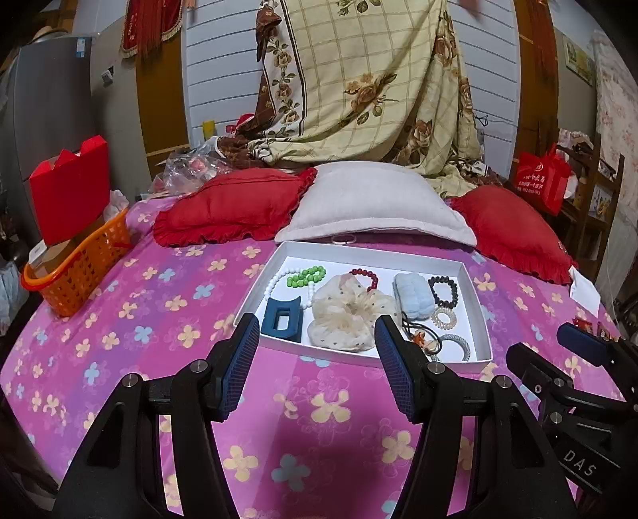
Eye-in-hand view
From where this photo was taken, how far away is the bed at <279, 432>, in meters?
0.214m
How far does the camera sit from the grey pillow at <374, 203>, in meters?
0.477m
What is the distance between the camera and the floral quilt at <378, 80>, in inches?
28.2in
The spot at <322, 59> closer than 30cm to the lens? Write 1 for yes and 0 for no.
0
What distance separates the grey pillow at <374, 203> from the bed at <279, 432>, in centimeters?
42.8cm
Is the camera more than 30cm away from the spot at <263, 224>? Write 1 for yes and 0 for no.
1
